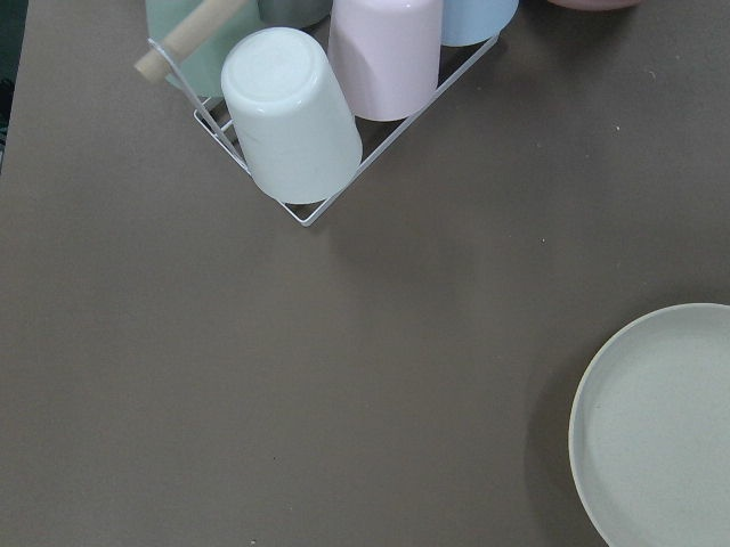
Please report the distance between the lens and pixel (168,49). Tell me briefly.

From the viewpoint of this photo, pixel (168,49) is 10.3 in away.

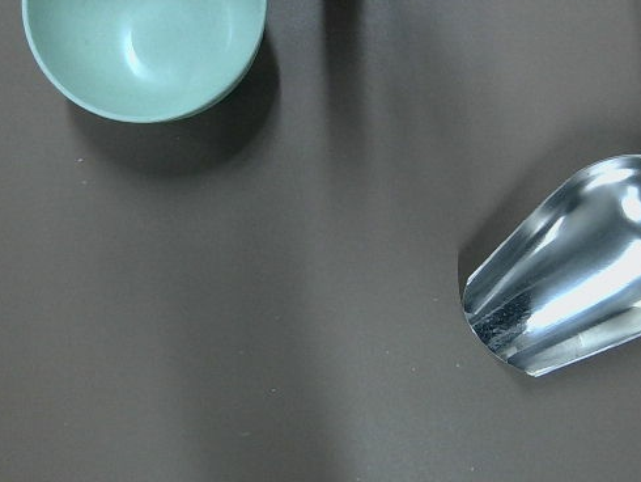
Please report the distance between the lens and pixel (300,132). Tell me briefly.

From the viewpoint of this photo, pixel (300,132) is 14.9 in away.

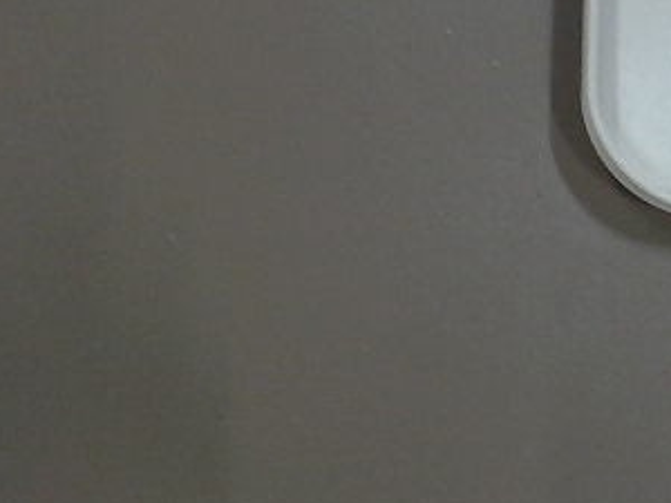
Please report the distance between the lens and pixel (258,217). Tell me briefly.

From the viewpoint of this photo, pixel (258,217) is 11.4 in away.

